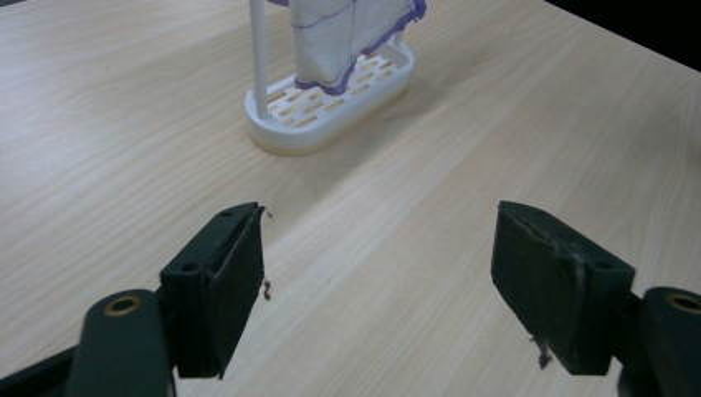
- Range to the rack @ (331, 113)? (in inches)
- 10.5 inches
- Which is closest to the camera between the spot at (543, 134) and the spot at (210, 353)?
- the spot at (210, 353)
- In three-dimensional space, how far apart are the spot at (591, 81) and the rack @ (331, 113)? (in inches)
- 12.1 inches
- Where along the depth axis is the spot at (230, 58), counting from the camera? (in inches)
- 12.9 inches
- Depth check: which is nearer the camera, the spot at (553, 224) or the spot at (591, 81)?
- the spot at (553, 224)
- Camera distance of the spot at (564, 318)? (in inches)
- 2.7 inches
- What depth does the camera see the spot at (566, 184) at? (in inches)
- 11.5 inches
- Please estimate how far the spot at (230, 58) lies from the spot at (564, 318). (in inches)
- 13.2 inches
